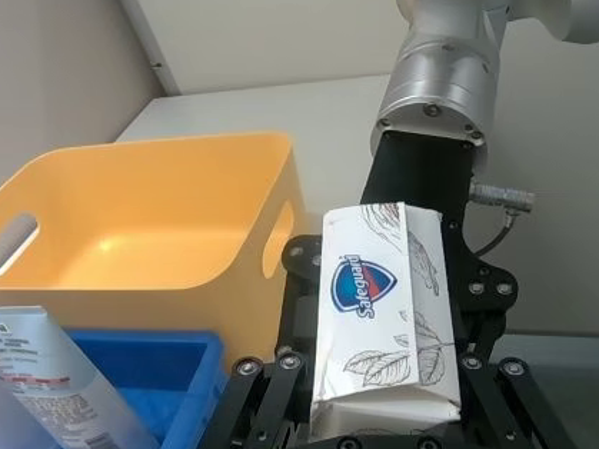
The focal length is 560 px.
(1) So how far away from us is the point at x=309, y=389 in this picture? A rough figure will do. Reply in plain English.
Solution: In this image, the depth of the point at x=309, y=389 is roughly 0.14 meters.
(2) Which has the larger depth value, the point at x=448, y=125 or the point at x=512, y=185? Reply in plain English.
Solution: Out of the point at x=448, y=125 and the point at x=512, y=185, the one further from the camera is the point at x=512, y=185.
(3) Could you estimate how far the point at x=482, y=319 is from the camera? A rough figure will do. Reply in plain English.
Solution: The point at x=482, y=319 sits 0.19 meters from the camera.
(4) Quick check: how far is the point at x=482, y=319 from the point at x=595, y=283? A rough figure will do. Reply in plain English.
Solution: In the real scene, the point at x=482, y=319 and the point at x=595, y=283 are separated by 0.91 meters, point to point.
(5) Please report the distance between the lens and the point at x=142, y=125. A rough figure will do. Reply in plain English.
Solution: Seen from the camera, the point at x=142, y=125 lies at a depth of 0.89 meters.
